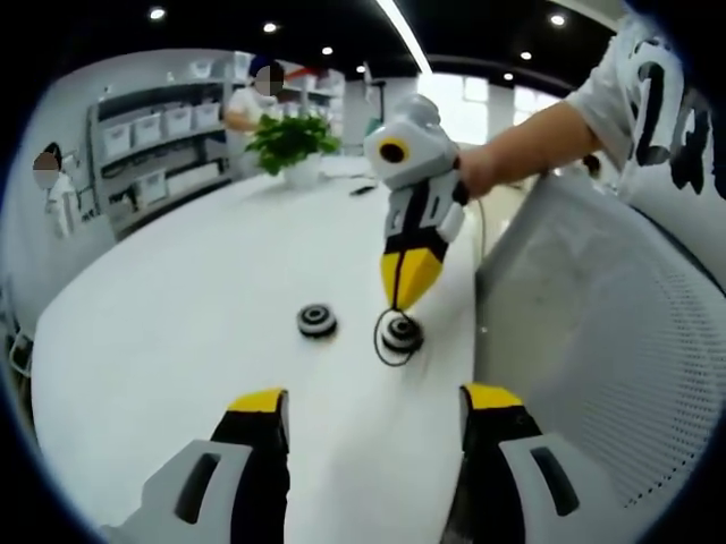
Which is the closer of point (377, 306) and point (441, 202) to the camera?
point (441, 202)

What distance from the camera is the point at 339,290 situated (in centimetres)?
31.2

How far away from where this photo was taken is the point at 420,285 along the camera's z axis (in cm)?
17.8

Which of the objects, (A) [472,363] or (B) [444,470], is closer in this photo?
(B) [444,470]

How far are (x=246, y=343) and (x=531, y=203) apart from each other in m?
0.397

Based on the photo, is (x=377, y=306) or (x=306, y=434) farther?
(x=377, y=306)

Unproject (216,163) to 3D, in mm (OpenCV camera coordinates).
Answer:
(-1702, -1272, 2039)

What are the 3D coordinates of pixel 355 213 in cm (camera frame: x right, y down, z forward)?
(-3.5, -15.7, 56.4)

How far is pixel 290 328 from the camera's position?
0.837 ft

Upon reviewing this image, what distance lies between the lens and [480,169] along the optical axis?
0.771ft

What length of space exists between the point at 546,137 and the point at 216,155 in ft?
10.324

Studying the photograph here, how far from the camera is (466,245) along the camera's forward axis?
42.2 cm

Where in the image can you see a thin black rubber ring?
(386, 346)

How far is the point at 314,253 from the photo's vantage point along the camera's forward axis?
39.8cm

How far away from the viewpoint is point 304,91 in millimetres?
2613

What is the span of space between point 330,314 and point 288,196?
2.091 ft

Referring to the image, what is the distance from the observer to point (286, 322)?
263 millimetres

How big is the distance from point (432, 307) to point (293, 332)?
0.165 meters
